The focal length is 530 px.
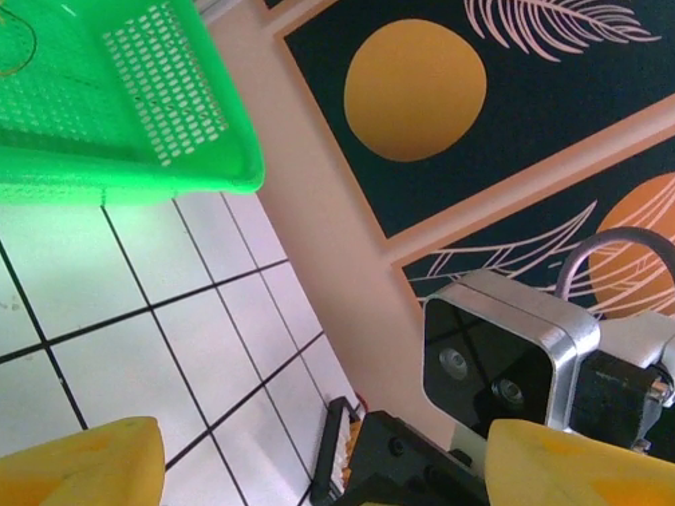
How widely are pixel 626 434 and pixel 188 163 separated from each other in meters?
0.397

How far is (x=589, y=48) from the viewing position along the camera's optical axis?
2.037 ft

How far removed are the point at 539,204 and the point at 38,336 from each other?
563 mm

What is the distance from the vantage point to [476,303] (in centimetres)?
14.6

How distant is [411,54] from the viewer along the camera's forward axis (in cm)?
67.5

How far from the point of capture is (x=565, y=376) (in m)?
0.133

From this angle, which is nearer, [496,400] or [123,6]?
[496,400]

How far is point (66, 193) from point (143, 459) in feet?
0.939

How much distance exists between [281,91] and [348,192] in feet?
0.549

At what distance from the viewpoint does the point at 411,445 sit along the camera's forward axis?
176mm

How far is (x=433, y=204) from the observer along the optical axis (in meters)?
0.688

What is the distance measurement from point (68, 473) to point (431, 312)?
0.107 meters

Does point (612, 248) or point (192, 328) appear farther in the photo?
point (612, 248)

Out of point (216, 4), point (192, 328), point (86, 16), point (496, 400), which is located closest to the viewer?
point (496, 400)

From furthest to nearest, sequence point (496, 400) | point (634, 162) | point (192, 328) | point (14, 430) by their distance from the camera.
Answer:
point (634, 162), point (192, 328), point (14, 430), point (496, 400)

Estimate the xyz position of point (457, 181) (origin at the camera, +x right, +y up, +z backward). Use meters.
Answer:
(0.151, 0.091, -0.677)

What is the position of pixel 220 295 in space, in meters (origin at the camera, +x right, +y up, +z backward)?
(-0.108, -0.039, -0.484)

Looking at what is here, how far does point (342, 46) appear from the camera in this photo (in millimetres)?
697

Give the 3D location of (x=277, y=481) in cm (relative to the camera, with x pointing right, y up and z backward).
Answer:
(-4.9, -18.8, -43.3)

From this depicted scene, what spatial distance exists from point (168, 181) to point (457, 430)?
20.6 centimetres

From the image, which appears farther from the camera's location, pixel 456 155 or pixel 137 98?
pixel 456 155

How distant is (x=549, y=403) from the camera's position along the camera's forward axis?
13.5 centimetres

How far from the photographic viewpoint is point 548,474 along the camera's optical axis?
0.073m
